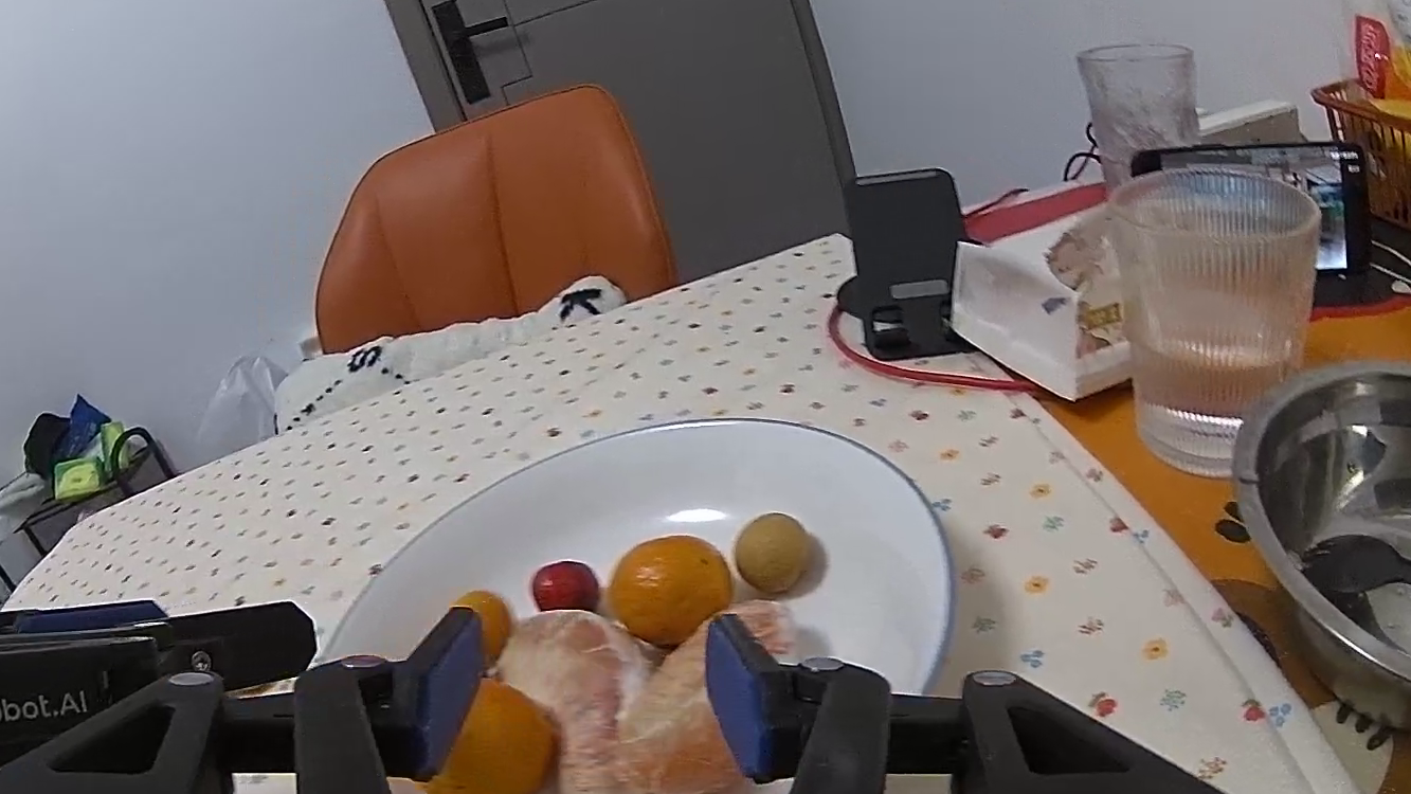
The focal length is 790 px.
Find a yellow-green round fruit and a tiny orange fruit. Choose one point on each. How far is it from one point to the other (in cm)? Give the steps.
Yellow-green round fruit: pixel (770, 554), depth ~ 25.4 cm
Tiny orange fruit: pixel (670, 588), depth ~ 23.9 cm
Offset in the image plane ~ 3.5 cm
Depth offset = 25.4 - 23.9 = 1.5 cm
Total distance = sqrt(offset in the image plane**2 + depth offset**2) = sqrt(3.5**2 + 1.5**2) = 3.8 cm
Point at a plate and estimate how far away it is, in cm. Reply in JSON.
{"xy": [875, 597], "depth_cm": 22.7}
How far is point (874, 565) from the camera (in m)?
0.235
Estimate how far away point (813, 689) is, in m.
0.095
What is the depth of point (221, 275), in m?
1.734
